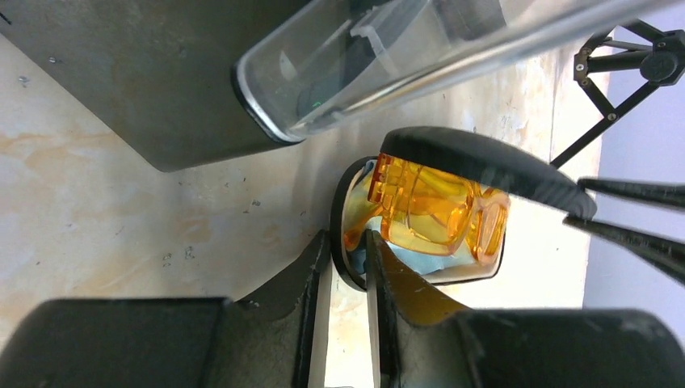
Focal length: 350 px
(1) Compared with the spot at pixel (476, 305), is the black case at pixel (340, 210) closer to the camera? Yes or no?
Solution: Yes.
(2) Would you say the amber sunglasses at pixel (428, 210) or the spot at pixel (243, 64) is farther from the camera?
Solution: The amber sunglasses at pixel (428, 210).
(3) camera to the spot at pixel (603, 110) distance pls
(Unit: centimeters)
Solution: 31 cm.
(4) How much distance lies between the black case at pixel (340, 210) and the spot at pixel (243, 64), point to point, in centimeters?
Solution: 10 cm.
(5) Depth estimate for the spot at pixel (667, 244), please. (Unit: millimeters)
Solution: 135 mm.
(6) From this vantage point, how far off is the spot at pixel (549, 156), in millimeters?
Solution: 346 mm.
